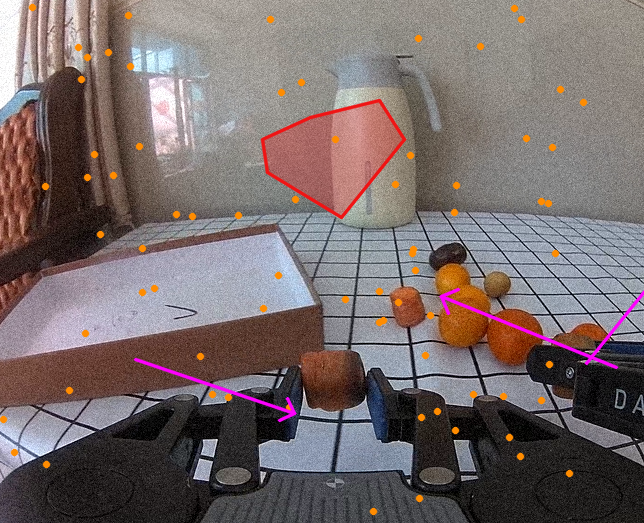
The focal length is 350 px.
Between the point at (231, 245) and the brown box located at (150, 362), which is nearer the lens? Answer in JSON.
{"answer": "brown box located at (150, 362)"}
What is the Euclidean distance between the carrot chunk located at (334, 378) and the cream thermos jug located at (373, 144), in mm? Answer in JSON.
{"answer_mm": 403}
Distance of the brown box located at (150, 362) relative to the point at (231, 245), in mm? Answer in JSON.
{"answer_mm": 211}
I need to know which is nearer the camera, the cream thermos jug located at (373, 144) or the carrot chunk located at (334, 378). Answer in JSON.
{"answer": "carrot chunk"}
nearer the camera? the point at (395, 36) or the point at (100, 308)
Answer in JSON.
{"answer": "point at (100, 308)"}
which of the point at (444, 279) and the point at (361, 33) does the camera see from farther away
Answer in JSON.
{"answer": "point at (361, 33)"}
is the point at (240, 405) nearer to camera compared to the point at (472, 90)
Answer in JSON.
{"answer": true}
